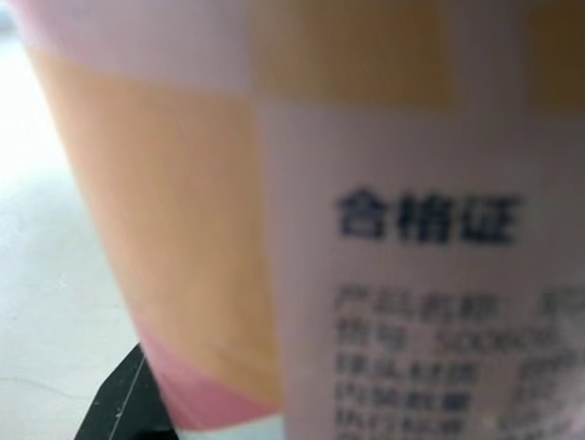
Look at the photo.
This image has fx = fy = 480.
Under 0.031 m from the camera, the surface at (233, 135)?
No
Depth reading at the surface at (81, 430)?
0.063 m
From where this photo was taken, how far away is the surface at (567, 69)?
0.044 m
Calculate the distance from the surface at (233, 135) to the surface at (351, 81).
0.014 m
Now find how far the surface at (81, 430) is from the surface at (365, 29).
0.060 m
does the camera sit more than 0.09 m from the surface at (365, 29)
No
